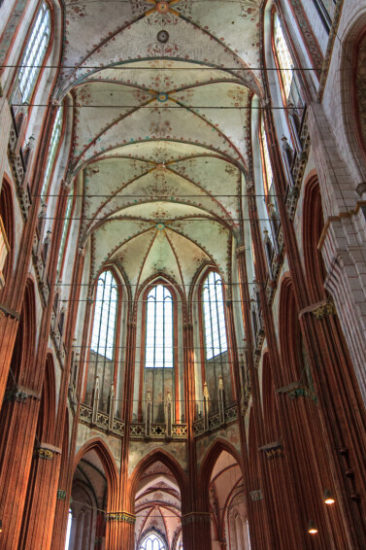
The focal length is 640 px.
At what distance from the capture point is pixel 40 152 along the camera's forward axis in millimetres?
16168

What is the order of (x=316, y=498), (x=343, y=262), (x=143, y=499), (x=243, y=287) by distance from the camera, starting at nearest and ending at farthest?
(x=343, y=262) → (x=316, y=498) → (x=243, y=287) → (x=143, y=499)

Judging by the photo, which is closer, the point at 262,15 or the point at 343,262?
the point at 343,262

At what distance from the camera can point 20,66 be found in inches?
533

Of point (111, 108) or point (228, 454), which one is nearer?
point (111, 108)

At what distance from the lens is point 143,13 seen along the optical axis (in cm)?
1837

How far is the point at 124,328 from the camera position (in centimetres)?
2757

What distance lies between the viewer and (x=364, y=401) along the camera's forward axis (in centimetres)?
897

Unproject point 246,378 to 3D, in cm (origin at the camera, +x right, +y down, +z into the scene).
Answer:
(224, 364, 2357)

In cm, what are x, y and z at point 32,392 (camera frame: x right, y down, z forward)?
(-381, 291, 1641)

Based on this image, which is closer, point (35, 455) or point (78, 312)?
point (35, 455)

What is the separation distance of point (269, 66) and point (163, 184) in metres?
8.07

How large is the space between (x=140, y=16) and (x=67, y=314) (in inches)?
406

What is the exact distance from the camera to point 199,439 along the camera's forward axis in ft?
82.5

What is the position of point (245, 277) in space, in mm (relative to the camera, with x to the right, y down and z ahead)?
(2211, 29, 23244)

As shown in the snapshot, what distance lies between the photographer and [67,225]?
22.4 meters

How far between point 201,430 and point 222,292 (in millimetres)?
5776

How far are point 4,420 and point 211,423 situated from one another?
11137 millimetres

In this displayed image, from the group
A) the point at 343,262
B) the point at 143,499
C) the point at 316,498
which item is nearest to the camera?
the point at 343,262

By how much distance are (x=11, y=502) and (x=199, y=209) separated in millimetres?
14210

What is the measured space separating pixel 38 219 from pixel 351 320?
9.62 meters

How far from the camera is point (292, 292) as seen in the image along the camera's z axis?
1705cm

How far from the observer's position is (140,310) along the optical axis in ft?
92.2
